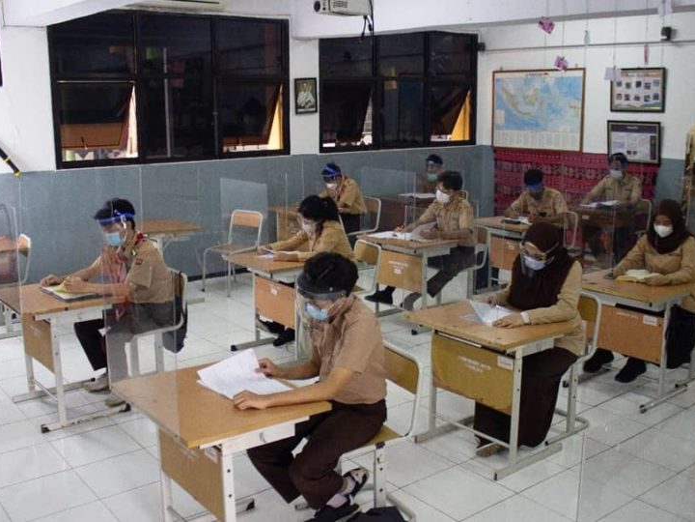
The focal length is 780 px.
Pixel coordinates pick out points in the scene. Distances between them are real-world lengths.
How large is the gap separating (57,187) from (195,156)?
1.42 m

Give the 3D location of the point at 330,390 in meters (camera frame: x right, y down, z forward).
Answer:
(-0.06, 0.46, 2.82)

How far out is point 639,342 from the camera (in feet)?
15.2

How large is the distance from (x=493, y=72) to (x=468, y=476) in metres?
6.70

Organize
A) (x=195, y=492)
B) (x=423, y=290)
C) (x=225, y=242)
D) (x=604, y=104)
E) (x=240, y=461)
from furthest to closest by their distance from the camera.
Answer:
(x=604, y=104), (x=225, y=242), (x=423, y=290), (x=240, y=461), (x=195, y=492)

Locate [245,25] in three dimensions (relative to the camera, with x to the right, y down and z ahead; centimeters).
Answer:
(-102, -236, 786)

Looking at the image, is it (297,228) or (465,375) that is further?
(297,228)

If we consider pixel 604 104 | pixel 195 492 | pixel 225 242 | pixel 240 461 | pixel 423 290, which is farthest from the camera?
pixel 604 104

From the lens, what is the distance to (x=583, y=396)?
4756 millimetres

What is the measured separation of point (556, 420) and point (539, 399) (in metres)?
0.65

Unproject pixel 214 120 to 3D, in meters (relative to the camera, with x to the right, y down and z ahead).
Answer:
(-1.31, -1.39, 7.78)

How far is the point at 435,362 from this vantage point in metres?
4.10

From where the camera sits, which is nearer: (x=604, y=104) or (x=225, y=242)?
(x=225, y=242)

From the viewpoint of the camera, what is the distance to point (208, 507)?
2.87 metres

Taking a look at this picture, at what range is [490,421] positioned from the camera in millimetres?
4003

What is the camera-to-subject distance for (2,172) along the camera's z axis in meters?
6.59

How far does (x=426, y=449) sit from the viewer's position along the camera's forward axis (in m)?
4.04

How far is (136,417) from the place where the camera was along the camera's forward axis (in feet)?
14.8

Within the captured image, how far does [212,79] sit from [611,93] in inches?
163

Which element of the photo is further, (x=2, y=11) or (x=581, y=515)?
(x=2, y=11)

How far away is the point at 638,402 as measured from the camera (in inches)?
183

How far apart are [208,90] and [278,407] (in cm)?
554

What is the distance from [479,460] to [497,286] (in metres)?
3.66
